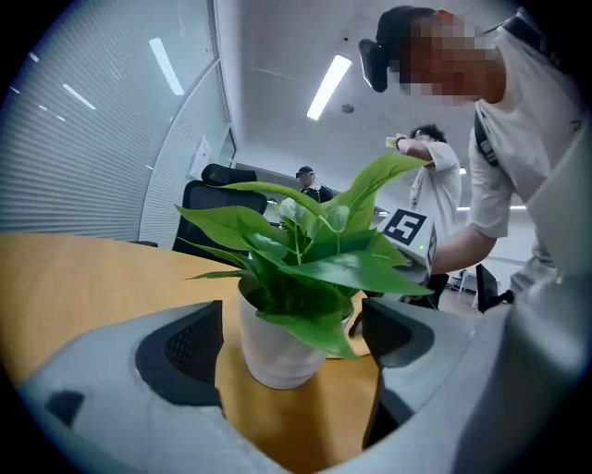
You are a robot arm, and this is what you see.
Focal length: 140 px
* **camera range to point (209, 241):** 0.73 metres
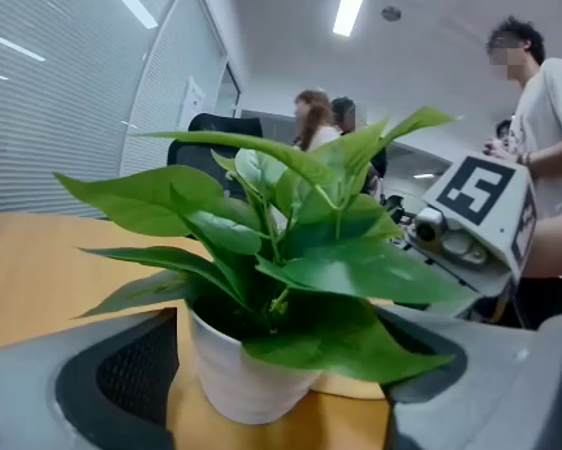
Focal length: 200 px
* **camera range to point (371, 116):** 2.93 metres
